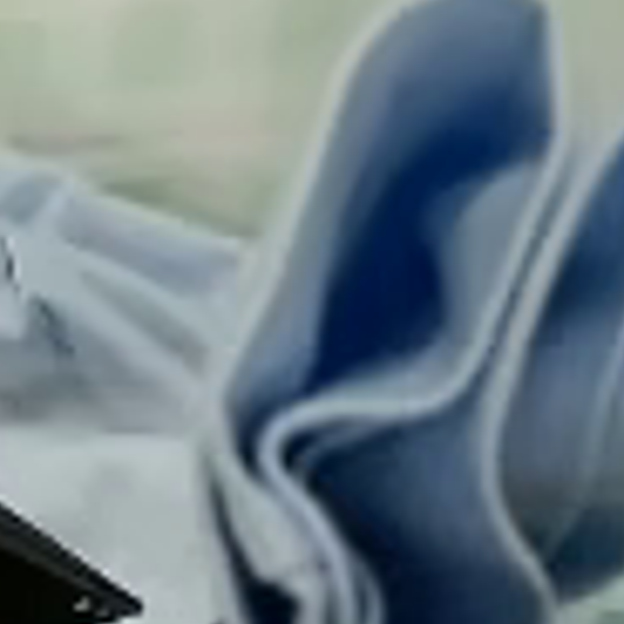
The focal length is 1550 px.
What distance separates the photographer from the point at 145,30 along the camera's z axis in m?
0.625

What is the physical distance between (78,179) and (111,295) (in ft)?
0.186

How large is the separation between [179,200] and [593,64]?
169 mm

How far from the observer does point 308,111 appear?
22.47 inches

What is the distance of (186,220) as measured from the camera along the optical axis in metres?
0.591

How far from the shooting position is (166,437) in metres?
0.570

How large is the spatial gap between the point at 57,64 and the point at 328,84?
0.138 m

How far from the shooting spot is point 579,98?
1.682 feet

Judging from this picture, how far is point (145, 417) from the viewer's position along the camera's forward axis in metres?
0.578

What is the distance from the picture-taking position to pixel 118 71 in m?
0.628

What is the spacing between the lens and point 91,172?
0.623m

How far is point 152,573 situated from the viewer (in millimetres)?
559

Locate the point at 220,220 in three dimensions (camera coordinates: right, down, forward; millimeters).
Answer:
(-34, -34, 581)

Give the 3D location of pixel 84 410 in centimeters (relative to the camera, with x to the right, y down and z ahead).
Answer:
(-8.7, 3.8, 59.6)

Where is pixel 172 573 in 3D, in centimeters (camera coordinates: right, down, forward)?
(-5.0, 9.3, 55.4)
